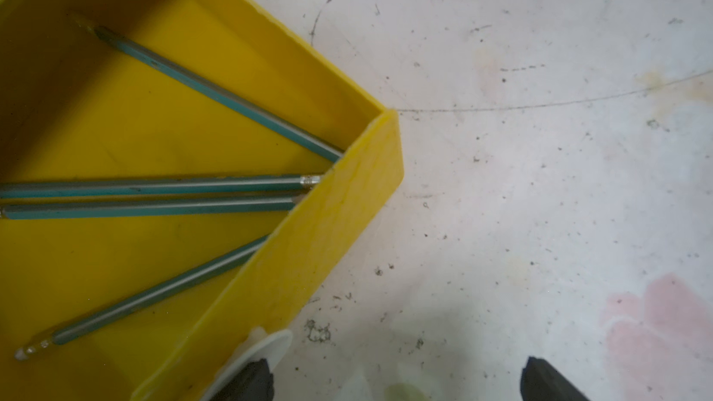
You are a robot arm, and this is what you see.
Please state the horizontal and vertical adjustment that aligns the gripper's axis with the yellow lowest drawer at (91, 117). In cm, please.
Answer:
Left: 16.6 cm and up: 6.1 cm
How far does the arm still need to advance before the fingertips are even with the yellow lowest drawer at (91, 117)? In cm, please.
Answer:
10.0 cm
